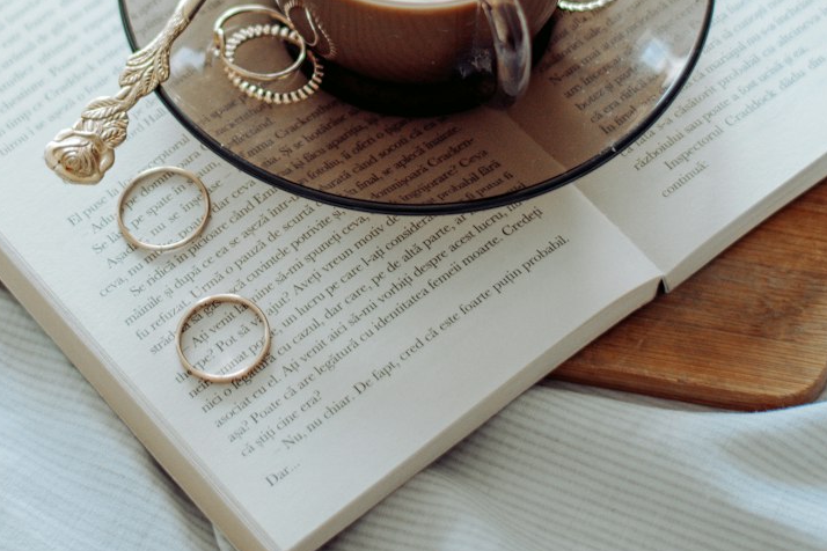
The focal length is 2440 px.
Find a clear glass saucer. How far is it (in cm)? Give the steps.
Pixel: (473, 141)
Edge pixels: (130, 32), (702, 43)
Apparent size = sqrt((702 - 130)**2 + (43 - 32)**2) = 572 px
Real size ~ 13.8 cm
Depth = focal length * real size / apparent size = 2440 * 13.8 / 572 = 58.9 cm
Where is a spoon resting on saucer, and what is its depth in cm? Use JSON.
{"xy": [141, 72], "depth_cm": 56.5}
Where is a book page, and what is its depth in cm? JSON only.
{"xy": [298, 256], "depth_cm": 58.4}
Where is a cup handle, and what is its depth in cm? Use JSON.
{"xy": [504, 30], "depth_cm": 53.3}
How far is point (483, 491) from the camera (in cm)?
57.5
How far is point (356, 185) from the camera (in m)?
0.567
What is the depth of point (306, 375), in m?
0.566
